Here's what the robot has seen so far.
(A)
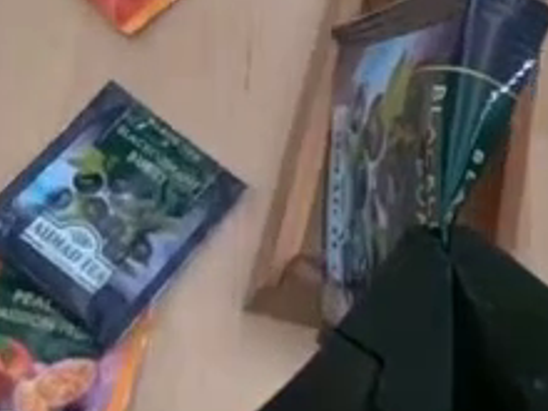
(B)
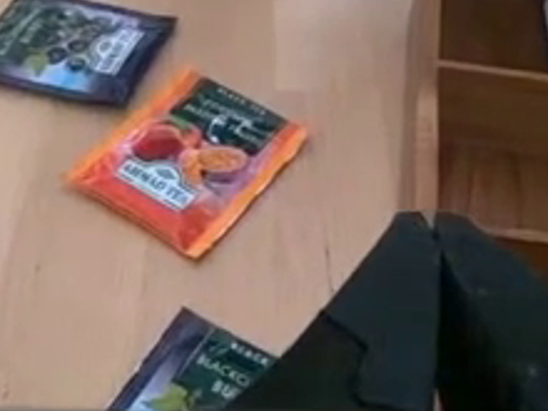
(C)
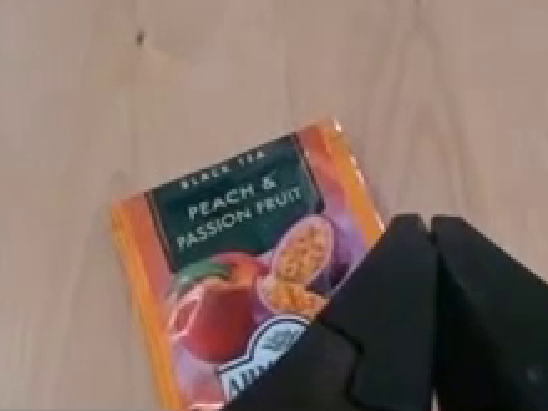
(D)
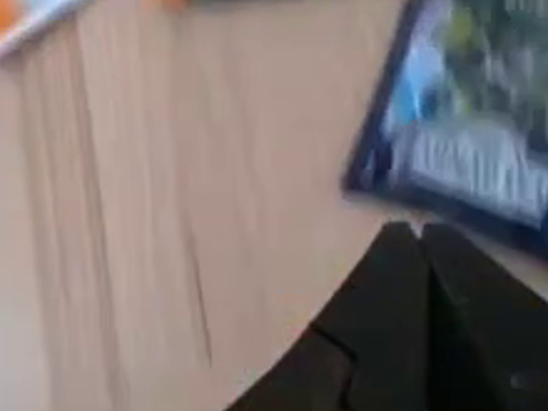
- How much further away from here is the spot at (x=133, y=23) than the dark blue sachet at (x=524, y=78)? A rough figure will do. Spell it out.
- Forty-six millimetres
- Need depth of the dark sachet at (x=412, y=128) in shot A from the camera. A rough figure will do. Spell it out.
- One hundred twenty-one millimetres
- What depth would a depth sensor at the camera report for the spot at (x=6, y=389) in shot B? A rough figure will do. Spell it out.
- Two hundred sixty-eight millimetres
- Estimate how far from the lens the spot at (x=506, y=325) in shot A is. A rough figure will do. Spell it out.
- Seventy-six millimetres
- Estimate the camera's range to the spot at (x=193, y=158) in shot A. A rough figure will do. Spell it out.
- Three hundred nine millimetres
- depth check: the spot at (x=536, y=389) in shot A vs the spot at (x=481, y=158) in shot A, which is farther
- The spot at (x=481, y=158) in shot A
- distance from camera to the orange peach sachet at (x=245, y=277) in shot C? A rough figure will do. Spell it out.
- Two hundred four millimetres
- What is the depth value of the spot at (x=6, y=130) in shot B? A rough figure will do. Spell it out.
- Three hundred thirty-eight millimetres
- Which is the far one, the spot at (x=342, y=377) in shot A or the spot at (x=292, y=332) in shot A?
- The spot at (x=292, y=332) in shot A
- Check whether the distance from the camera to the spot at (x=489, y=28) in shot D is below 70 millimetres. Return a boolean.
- False
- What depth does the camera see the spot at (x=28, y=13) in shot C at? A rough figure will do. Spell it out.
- Two hundred seventy-two millimetres
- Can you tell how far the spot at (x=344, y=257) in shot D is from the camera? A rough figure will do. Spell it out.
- Two hundred two millimetres
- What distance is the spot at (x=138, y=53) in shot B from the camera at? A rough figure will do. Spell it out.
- Three hundred sixty-three millimetres
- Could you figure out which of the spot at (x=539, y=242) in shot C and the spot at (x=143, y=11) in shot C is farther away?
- The spot at (x=143, y=11) in shot C
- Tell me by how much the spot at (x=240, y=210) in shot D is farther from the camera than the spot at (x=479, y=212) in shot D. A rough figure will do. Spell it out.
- Thirty-two millimetres
